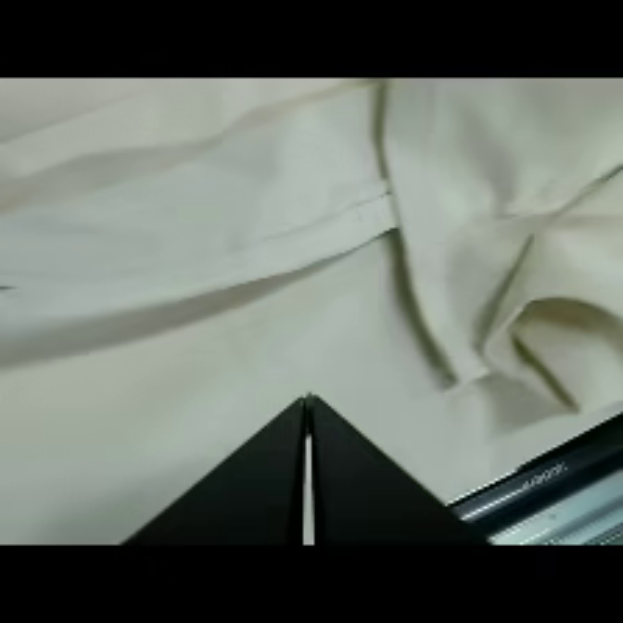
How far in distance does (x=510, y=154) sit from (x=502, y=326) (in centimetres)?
8.0

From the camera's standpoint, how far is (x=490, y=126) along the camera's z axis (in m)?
0.298

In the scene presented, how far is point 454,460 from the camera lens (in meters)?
0.341

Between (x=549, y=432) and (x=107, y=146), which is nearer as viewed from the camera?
(x=107, y=146)

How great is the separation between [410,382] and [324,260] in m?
0.076

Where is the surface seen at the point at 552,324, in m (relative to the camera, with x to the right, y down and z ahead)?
(0.124, 0.001, 0.317)

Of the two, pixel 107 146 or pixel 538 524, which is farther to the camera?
pixel 538 524

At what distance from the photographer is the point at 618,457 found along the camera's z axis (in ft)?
1.239

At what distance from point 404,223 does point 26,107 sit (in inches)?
6.40

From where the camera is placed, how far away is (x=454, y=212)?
12.18 inches

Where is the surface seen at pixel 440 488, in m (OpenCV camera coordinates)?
(0.077, 0.085, 0.343)

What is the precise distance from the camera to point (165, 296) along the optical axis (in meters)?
0.276

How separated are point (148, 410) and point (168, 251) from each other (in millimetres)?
69

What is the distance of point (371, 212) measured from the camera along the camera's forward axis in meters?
0.297

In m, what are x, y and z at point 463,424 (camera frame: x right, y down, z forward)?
(0.087, 0.052, 0.338)

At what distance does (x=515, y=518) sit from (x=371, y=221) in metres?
0.187

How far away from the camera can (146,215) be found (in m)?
0.269

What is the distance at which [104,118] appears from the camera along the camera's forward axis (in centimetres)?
25.7

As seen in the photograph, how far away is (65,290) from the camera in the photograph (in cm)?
26.4

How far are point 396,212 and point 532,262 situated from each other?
7.1 cm
